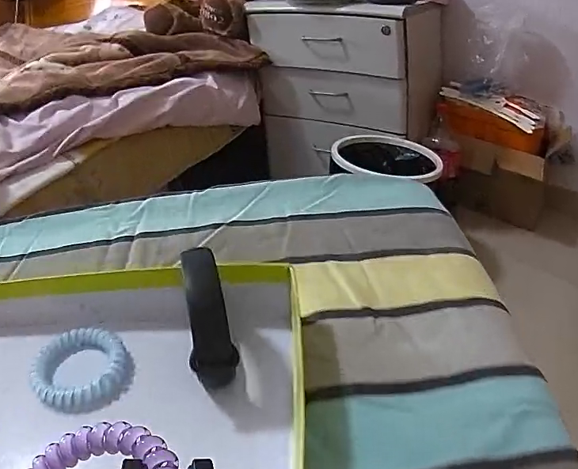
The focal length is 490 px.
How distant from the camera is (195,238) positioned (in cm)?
33.1

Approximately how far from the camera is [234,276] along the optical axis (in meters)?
0.251

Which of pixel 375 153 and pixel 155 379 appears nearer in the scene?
pixel 155 379

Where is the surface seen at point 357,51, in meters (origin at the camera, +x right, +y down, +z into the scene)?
(0.175, -0.425, 1.073)

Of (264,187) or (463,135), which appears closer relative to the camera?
(264,187)

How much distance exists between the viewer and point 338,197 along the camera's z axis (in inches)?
14.49

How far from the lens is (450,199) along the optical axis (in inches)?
53.84

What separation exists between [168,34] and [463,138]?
0.827 m

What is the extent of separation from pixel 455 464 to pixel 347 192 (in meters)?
0.230

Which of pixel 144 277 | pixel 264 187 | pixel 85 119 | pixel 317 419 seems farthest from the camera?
pixel 85 119

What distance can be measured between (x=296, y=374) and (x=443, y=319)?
0.106 meters

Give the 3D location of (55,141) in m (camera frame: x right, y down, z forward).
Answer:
(-0.425, -0.194, 0.843)

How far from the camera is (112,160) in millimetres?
926

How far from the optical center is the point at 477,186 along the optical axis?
1.323m

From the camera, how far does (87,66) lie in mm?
1112

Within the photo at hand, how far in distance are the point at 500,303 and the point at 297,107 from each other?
3.368 feet

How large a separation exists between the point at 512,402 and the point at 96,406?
201 millimetres

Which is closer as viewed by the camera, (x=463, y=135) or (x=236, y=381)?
(x=236, y=381)

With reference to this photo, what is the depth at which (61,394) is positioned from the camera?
0.206 meters

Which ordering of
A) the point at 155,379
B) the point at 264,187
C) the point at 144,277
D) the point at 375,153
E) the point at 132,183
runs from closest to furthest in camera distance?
1. the point at 155,379
2. the point at 144,277
3. the point at 264,187
4. the point at 132,183
5. the point at 375,153

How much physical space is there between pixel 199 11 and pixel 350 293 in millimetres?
1120

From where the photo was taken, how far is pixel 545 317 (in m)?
1.026

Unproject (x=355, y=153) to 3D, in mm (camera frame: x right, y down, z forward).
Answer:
(155, -189, 1106)
